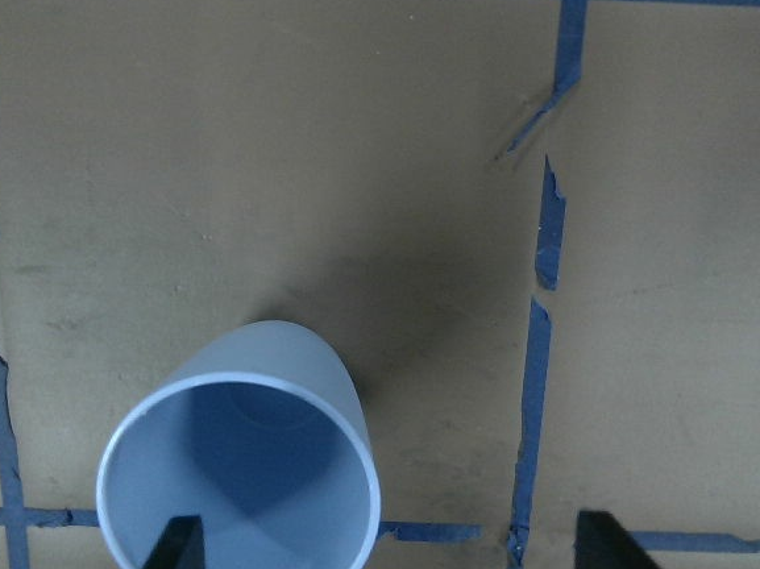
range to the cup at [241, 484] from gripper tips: 93 mm
